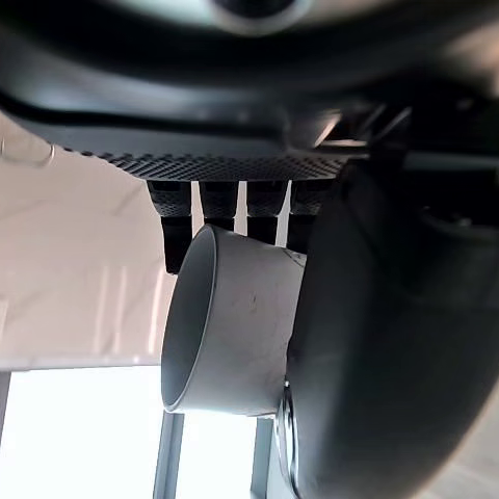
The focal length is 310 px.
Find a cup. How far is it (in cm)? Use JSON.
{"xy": [231, 321], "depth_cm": 10.4}
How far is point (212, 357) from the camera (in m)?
0.101
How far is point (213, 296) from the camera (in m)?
0.106
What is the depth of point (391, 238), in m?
0.047
